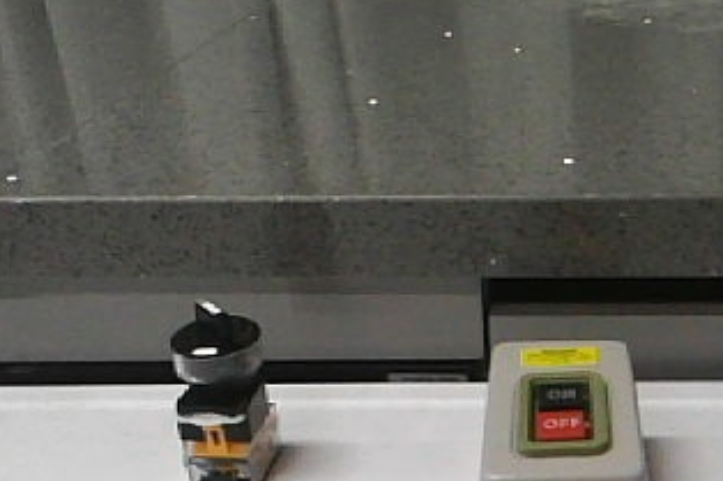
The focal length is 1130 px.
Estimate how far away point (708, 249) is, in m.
0.503
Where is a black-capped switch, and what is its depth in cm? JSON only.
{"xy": [224, 401], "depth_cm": 44.6}
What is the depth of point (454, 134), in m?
0.591
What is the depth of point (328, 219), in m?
0.505
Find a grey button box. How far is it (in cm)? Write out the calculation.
Pixel: (569, 475)
Edge pixels: (482, 463), (648, 463)
Size in pixels = 648 - 482 = 166 px
Real size ≈ 5.7 cm
Distance = focal length * real size / size in pixels = 1130 * 5.7 / 166 = 38.8 cm
